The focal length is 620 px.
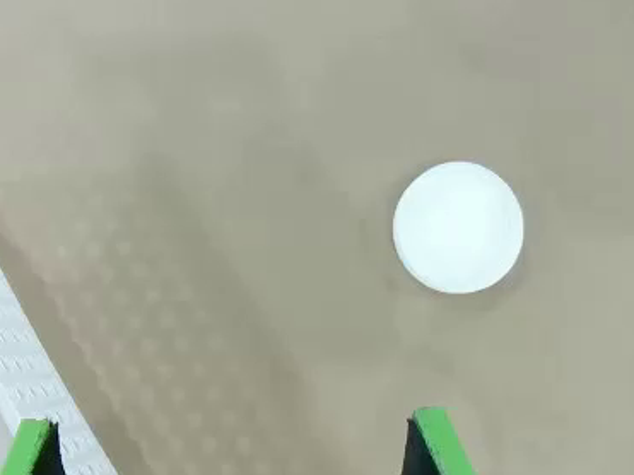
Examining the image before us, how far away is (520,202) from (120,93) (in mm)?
183

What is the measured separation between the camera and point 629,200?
0.26 metres

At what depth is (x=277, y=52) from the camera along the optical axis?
0.27 meters

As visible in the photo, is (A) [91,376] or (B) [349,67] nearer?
(A) [91,376]

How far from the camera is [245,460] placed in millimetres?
241

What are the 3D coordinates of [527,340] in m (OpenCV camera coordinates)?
(0.091, 0.043, 0.253)

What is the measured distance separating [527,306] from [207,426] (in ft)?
0.47

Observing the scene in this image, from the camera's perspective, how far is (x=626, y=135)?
26.9 centimetres

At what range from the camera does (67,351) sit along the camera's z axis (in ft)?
0.81

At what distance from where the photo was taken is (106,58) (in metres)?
0.27

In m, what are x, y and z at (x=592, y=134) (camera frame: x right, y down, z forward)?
(0.129, -0.048, 0.268)

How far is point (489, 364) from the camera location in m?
0.25

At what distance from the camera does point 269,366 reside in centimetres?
24.8

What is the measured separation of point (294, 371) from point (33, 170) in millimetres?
146

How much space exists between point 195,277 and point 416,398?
104mm

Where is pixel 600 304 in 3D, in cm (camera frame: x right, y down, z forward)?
(12.7, 2.9, 25.6)

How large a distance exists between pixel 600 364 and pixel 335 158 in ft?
0.49

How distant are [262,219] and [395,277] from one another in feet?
0.20

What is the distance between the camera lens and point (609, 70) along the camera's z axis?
0.27 meters

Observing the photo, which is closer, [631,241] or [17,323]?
[17,323]
